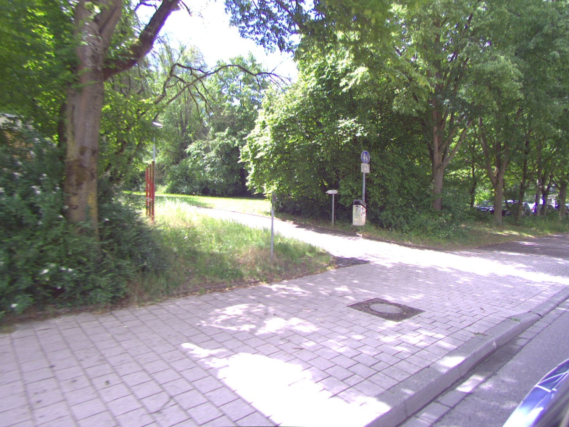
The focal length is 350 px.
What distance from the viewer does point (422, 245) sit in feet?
36.8

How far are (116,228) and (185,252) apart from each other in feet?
5.47

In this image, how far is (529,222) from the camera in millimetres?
23059

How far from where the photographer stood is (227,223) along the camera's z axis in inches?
360

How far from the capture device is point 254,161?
16591 millimetres

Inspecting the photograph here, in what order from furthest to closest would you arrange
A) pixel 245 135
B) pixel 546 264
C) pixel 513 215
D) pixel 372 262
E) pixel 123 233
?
1. pixel 513 215
2. pixel 245 135
3. pixel 546 264
4. pixel 372 262
5. pixel 123 233

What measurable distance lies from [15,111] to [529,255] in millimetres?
13260

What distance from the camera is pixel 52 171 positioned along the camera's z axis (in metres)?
4.27

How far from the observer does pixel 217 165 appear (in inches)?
1540

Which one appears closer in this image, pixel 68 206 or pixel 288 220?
pixel 68 206

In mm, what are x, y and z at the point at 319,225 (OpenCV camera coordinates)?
(1311, 421, 13475)

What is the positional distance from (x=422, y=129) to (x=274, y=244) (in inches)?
492

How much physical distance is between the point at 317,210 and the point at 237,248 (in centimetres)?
953

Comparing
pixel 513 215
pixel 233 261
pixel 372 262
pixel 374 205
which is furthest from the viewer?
pixel 513 215

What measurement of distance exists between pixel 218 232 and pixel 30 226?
452 centimetres

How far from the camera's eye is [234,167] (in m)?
44.6

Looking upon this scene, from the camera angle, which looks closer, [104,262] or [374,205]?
[104,262]

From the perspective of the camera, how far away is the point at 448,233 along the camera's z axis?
43.1 ft

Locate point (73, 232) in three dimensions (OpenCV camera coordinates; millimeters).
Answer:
(-2604, 224, 4211)

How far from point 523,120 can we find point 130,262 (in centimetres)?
2096

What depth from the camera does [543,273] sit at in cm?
856

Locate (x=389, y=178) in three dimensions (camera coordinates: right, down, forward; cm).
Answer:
(382, -124, 1314)

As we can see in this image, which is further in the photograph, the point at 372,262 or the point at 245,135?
the point at 245,135
